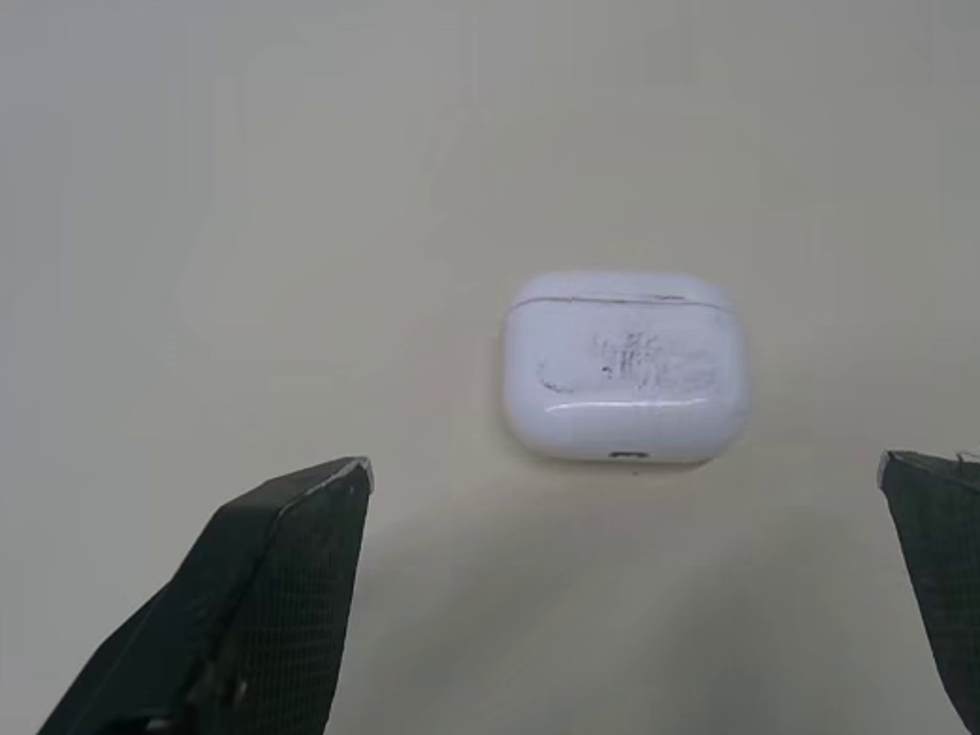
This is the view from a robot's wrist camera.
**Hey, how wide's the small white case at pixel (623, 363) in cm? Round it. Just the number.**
5

